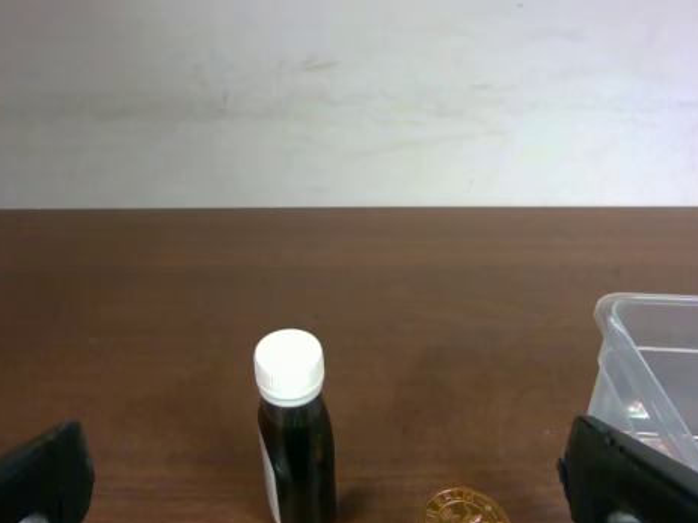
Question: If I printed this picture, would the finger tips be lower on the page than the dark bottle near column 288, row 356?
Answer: yes

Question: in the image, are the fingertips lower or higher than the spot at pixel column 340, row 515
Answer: higher

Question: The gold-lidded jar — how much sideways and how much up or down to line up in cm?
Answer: 5.6 centimetres to the right / 11.1 centimetres down

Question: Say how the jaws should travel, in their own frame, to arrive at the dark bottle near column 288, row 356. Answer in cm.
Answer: 1.8 centimetres to the left / 5.1 centimetres down / 10.1 centimetres forward

